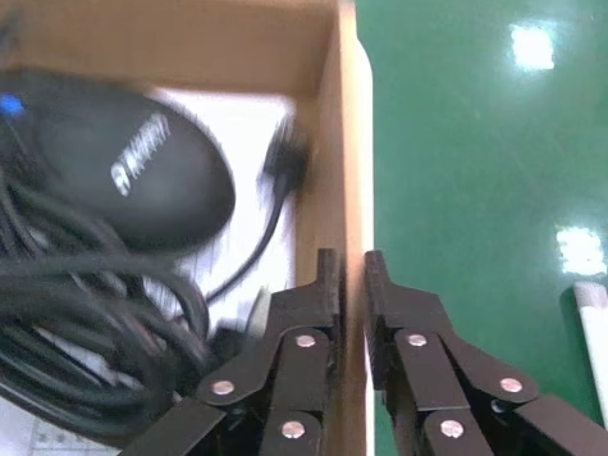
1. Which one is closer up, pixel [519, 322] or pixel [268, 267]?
Pixel [268, 267]
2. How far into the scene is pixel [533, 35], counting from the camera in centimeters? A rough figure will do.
About 36 cm
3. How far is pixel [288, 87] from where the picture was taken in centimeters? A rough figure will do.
About 26 cm
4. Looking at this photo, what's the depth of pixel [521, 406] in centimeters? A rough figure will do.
About 9 cm
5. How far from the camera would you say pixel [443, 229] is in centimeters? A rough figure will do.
About 29 cm
